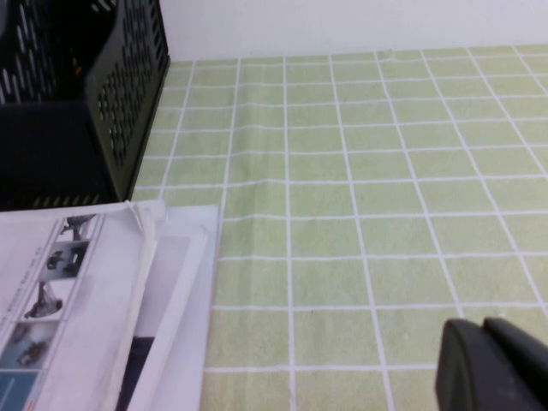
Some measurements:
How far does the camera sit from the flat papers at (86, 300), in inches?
10.2 inches.
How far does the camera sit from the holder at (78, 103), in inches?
12.1 inches.
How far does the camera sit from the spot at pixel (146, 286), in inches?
11.3 inches.
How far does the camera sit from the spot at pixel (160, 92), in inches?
20.2 inches.
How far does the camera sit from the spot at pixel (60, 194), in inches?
14.0 inches.
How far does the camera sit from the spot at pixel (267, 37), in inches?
21.9 inches.
